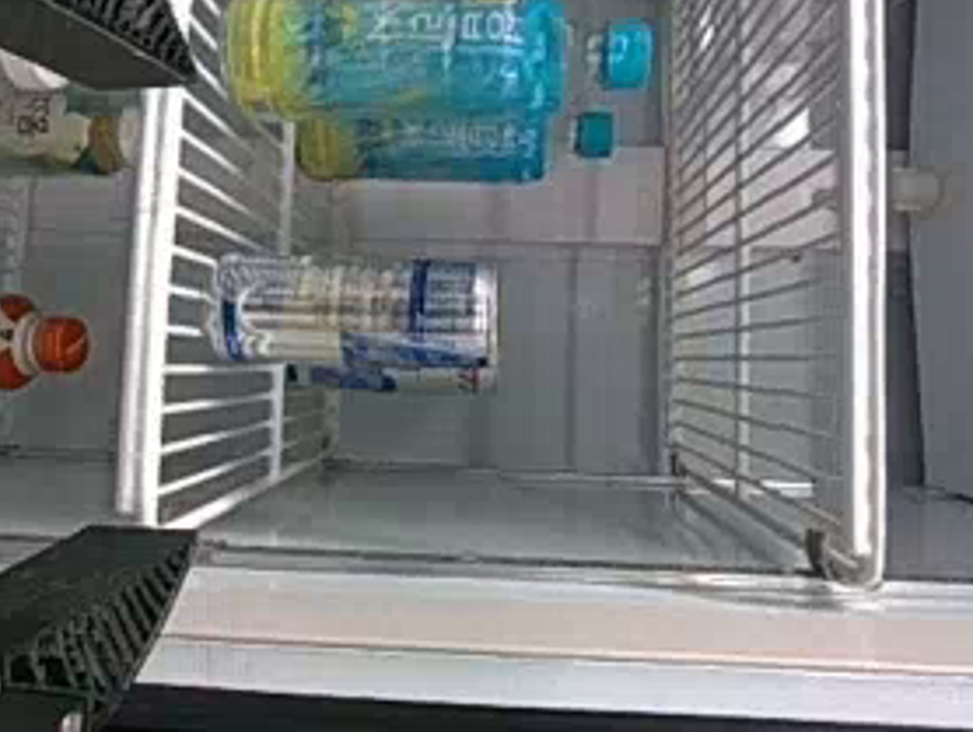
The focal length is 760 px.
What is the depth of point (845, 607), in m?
0.296
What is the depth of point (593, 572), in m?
0.320
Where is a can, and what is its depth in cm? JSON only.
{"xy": [348, 313], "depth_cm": 34.9}
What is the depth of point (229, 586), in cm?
29.8
